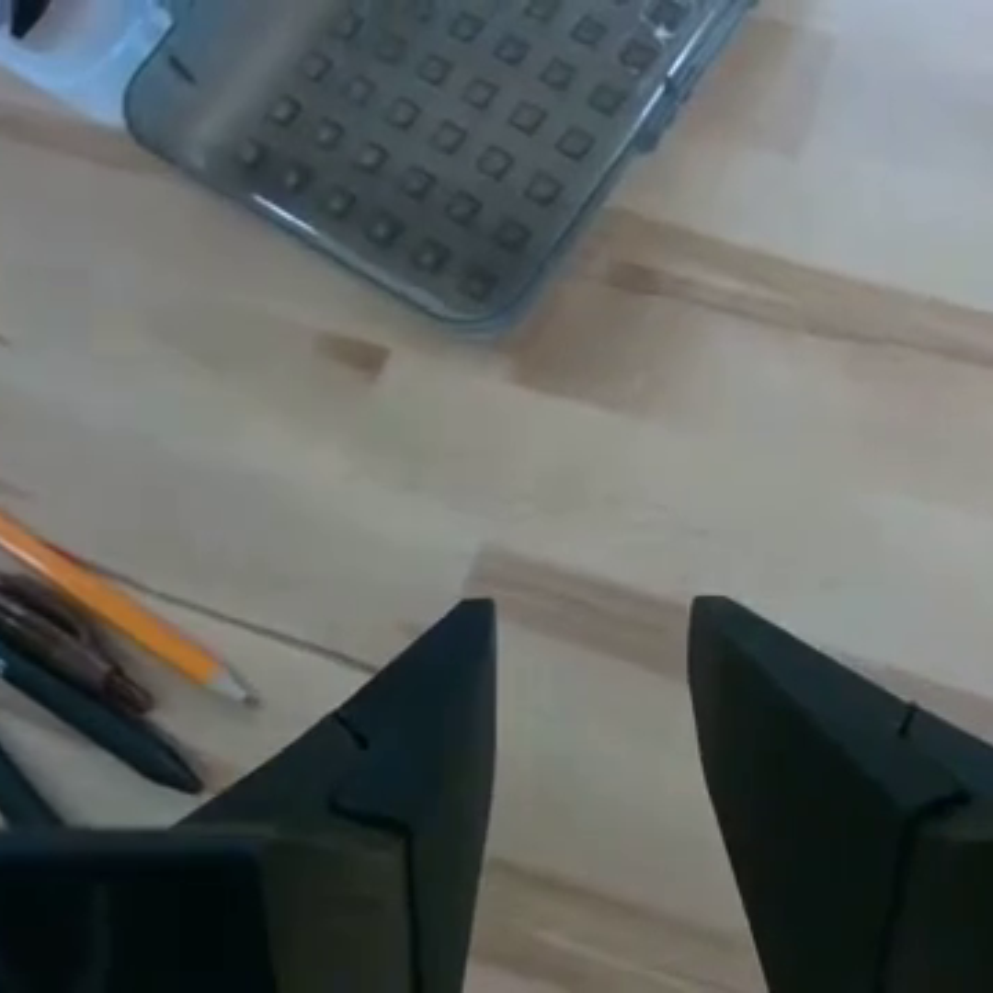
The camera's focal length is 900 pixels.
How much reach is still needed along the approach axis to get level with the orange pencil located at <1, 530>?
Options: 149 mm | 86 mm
149 mm
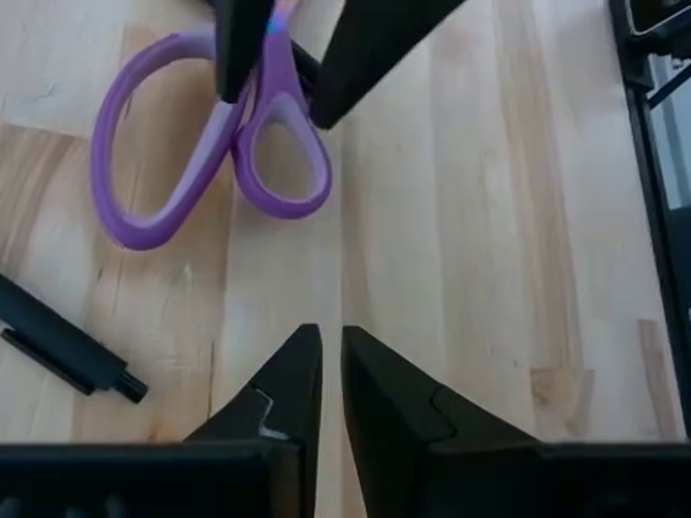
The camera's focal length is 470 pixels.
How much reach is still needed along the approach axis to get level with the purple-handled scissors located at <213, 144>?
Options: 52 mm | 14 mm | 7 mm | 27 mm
52 mm
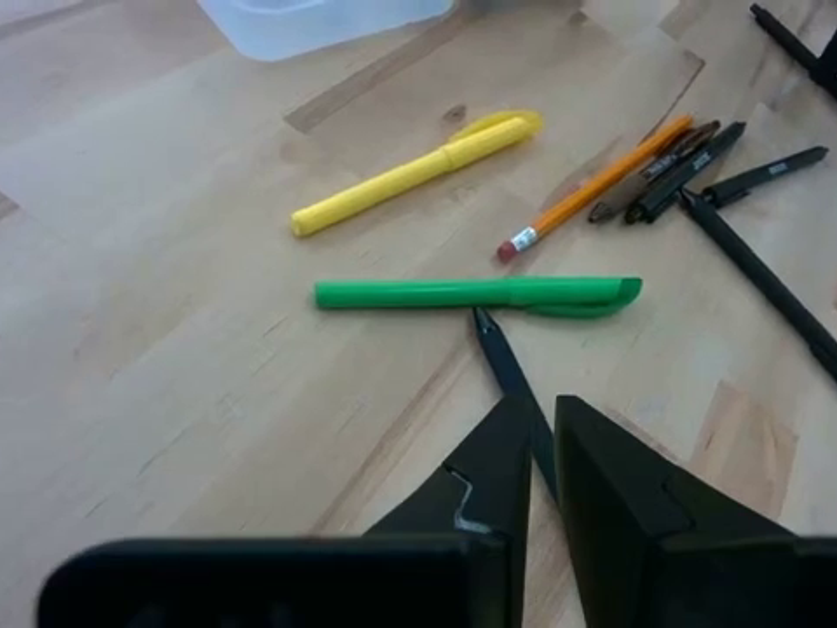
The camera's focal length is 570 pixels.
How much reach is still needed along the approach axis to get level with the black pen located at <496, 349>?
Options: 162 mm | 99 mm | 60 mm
99 mm
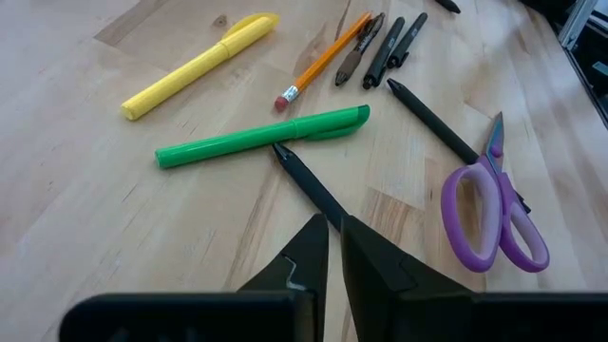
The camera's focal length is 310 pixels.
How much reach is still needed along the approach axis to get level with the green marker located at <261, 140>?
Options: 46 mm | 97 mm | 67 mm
67 mm
